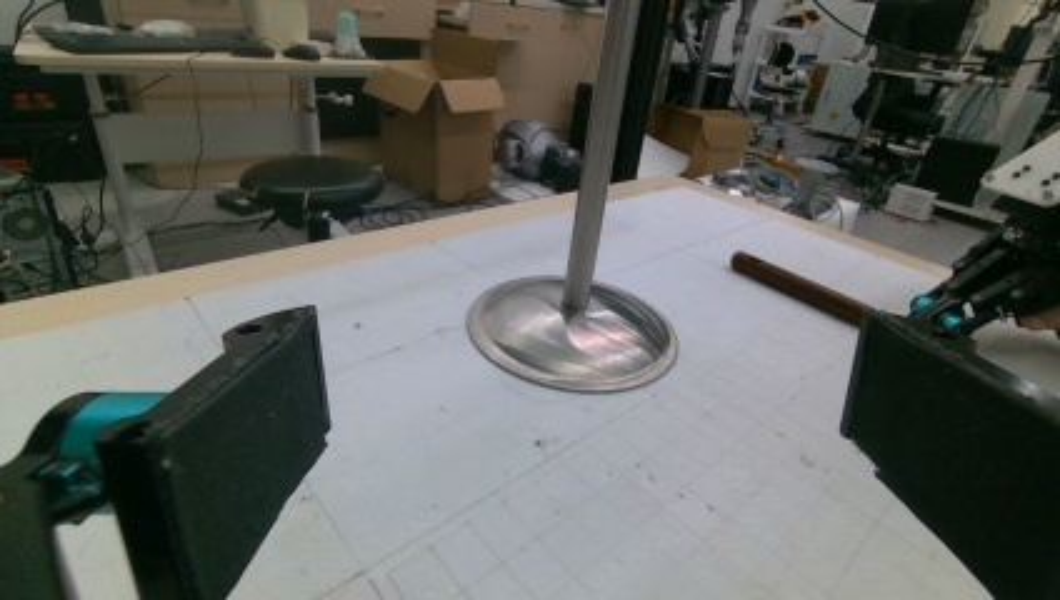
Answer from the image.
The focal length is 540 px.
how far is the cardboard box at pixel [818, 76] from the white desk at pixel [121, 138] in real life The segment joining the white desk at pixel [121, 138] and the cardboard box at pixel [818, 76] has a length of 4.357 meters.
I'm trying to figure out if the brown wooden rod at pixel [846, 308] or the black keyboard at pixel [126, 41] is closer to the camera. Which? In this photo, of the brown wooden rod at pixel [846, 308] and the black keyboard at pixel [126, 41], the one closer to the camera is the brown wooden rod.
